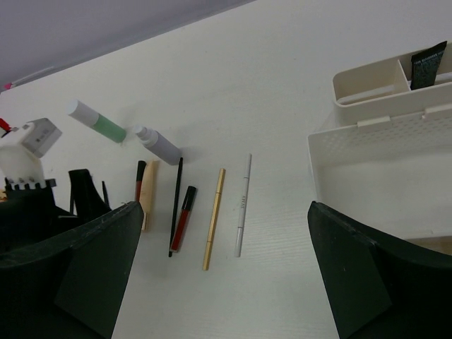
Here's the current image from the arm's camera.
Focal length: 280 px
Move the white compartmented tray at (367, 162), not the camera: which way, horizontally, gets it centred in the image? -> left
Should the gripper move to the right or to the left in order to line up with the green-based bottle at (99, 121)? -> left
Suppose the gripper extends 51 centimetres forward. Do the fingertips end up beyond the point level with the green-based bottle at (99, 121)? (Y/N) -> Y
